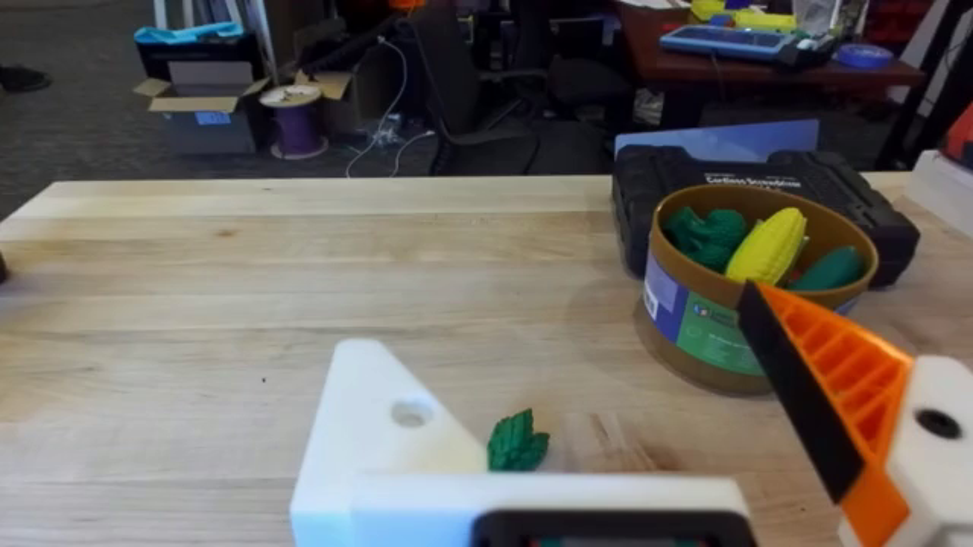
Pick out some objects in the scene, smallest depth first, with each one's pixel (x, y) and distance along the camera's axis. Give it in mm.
- green toy leaf: [513, 442]; 323 mm
- brown round tub: [689, 306]; 358 mm
- yellow toy corn: [768, 252]; 361 mm
- brown wooden desk: [167, 345]; 429 mm
- black plastic tool case: [643, 175]; 524 mm
- blue tape roll: [853, 55]; 1385 mm
- brown wooden desk: [694, 78]; 1392 mm
- blue electronic device: [703, 40]; 1420 mm
- black office chair: [476, 137]; 1437 mm
- black office chair: [572, 82]; 2223 mm
- cardboard box: [206, 107]; 2763 mm
- cable spool: [298, 137]; 2939 mm
- cardboard box: [364, 93]; 3117 mm

